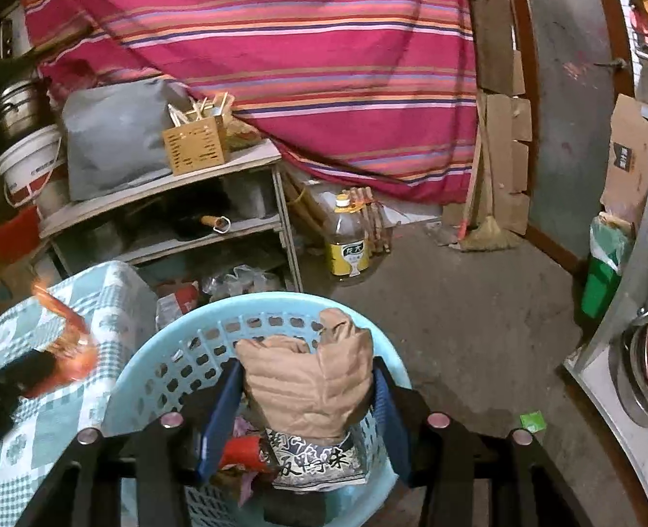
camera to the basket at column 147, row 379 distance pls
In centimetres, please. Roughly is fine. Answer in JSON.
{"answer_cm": 23}

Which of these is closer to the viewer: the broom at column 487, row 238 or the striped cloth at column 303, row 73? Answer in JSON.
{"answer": "striped cloth"}

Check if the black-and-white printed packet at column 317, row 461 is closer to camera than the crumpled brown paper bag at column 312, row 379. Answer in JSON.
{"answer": false}

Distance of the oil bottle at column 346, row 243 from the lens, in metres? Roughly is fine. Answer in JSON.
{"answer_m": 1.07}

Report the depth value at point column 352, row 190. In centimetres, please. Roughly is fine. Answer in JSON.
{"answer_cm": 114}

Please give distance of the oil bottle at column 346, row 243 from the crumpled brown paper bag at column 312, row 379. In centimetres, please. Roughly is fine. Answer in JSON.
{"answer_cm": 98}

